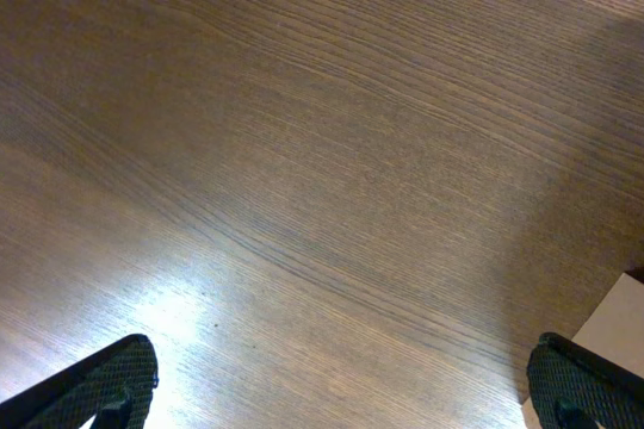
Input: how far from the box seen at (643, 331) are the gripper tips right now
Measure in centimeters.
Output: ~22.3 cm.
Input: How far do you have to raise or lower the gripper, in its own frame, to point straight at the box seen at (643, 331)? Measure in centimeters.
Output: 9.0 cm down.
